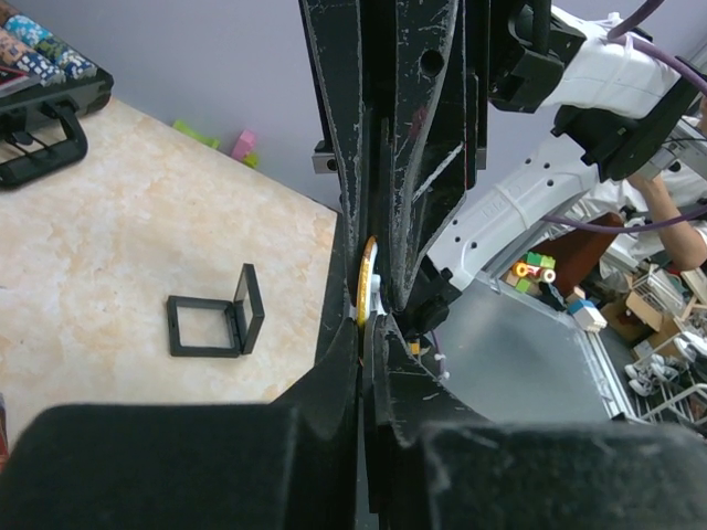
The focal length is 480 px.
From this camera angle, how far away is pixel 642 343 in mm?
2916

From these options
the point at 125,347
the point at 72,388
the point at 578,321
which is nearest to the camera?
the point at 72,388

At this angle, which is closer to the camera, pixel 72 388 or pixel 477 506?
pixel 477 506

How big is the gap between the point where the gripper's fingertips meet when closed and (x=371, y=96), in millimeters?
80

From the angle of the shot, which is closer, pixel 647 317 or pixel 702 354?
pixel 702 354

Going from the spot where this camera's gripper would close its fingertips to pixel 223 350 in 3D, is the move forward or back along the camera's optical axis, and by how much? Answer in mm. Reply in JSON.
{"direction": "forward", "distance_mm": 344}

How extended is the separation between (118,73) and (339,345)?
78.7 centimetres

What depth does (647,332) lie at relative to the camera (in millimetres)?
2939

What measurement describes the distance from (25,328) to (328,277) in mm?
364

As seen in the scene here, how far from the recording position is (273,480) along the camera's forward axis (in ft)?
0.102

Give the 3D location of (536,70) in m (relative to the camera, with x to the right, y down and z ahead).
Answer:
(0.109, -0.116, 0.279)

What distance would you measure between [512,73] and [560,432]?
281 millimetres

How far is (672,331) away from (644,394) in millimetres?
482

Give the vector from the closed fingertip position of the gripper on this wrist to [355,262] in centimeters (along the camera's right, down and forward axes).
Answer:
(-0.5, -2.0, 0.8)

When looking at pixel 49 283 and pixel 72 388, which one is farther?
pixel 49 283

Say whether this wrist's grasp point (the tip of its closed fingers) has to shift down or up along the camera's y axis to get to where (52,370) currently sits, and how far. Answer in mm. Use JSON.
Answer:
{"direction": "down", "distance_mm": 69}

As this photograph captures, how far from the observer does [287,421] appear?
0.110 ft

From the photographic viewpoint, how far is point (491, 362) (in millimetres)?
728

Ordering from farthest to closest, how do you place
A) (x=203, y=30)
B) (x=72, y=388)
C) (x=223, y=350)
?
(x=203, y=30)
(x=223, y=350)
(x=72, y=388)

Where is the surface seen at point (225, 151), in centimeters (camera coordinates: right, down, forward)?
(-21.6, -19.2, 81.9)

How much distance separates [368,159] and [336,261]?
0.556 m

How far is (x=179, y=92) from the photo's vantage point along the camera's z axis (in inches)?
29.92

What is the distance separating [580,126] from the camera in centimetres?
48.6

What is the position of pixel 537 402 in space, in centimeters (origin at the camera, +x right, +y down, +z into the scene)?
(28.1, 21.0, 71.6)

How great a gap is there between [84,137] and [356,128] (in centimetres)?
54.0

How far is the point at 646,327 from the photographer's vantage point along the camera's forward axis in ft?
9.615

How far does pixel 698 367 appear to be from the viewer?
7.886 feet
